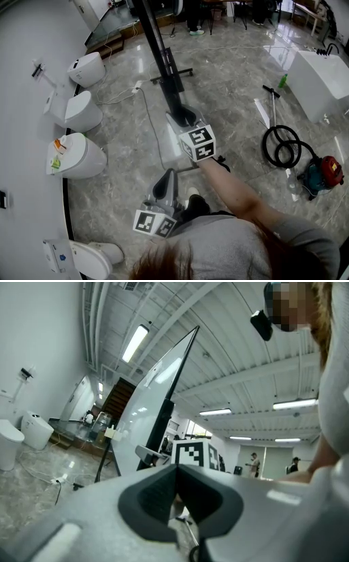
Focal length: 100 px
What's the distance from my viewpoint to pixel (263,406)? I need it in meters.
2.45 meters
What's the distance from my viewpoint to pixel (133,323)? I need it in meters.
1.29 meters
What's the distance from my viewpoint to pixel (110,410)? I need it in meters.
3.80 meters
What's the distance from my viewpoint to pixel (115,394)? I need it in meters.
3.72 meters
